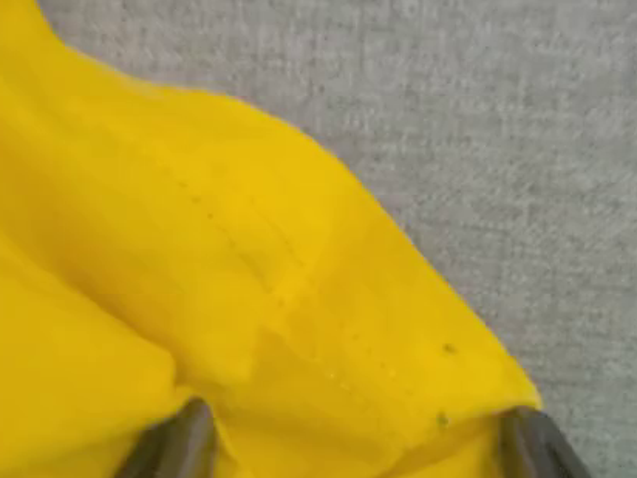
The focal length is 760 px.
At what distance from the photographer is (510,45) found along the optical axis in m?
0.097

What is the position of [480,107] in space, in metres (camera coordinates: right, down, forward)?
(0.020, -0.016, 0.096)

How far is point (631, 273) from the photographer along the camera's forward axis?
91 millimetres

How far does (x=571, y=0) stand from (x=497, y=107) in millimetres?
16

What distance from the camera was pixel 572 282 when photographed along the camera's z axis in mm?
91

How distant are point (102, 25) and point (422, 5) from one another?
40 millimetres

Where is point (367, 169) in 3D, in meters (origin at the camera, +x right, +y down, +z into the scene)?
(0.006, -0.008, 0.095)

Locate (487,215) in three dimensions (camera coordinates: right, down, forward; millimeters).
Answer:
(20, -3, 93)

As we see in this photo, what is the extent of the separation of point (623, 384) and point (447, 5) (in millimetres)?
51

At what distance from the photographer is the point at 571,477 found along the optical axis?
0.083 metres

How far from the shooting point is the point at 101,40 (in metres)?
0.101

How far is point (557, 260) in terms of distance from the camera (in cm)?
9.2

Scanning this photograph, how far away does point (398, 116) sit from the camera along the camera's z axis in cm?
9.6

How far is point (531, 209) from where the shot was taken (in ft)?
0.305

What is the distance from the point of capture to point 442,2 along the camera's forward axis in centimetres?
9.9
